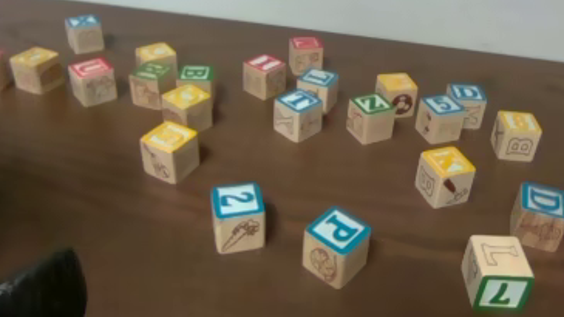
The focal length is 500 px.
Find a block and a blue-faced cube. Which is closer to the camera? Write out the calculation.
Block: at (339, 234), depth ≈ 29.3 cm
Blue-faced cube: at (541, 209), depth ≈ 32.6 cm
Compare the depths: 29.3 < 32.6
Closer: block
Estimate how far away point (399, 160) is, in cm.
41.1
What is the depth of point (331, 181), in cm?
38.2
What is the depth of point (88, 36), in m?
0.52
